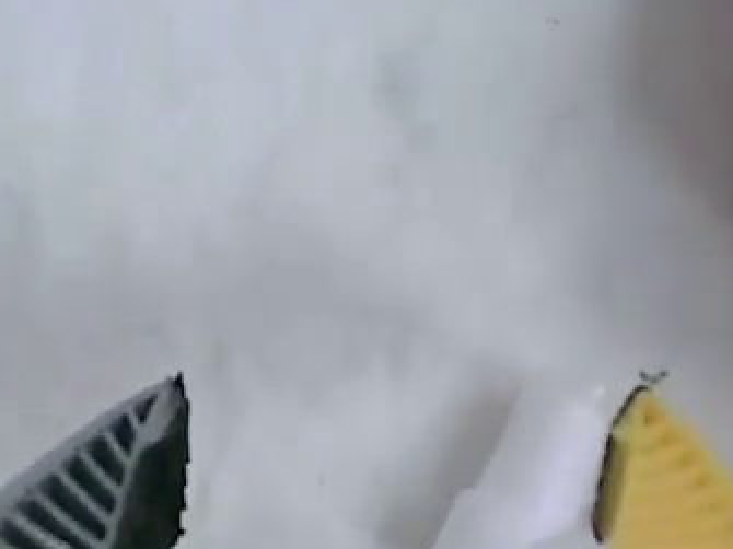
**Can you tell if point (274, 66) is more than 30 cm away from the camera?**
no

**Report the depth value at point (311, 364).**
approx. 18.3 cm

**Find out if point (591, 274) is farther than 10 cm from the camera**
yes

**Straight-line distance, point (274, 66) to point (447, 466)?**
approx. 8.5 cm

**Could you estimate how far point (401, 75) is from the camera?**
approx. 19.8 cm

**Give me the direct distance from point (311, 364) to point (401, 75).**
approx. 6.1 cm

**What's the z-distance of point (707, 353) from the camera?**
approx. 18.9 cm

